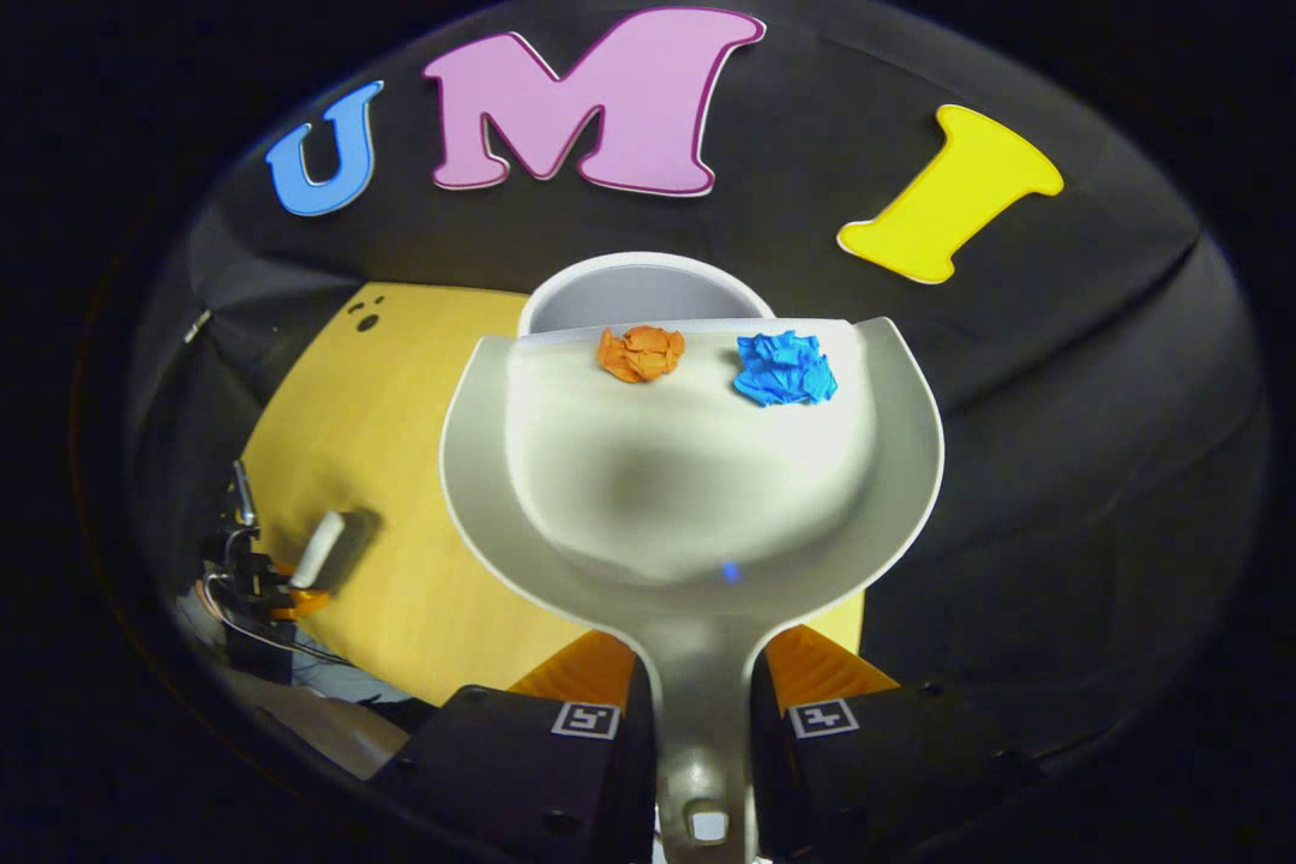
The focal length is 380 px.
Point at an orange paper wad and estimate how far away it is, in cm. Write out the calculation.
Position in the image: (643, 352)
Edges: (595, 354), (683, 354)
Apparent size = 683 - 595 = 88 px
True size ≈ 4.4 cm
Depth = focal length * true size / apparent size = 380 * 4.4 / 88 = 19.0 cm
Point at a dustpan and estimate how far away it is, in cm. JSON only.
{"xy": [695, 468], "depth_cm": 17.0}
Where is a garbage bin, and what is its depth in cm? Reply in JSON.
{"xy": [635, 288], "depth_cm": 38.2}
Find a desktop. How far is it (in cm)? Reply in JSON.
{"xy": [407, 480], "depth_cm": 40.3}
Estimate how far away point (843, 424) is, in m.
0.171
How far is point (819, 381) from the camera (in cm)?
17.1
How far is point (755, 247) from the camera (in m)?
0.403
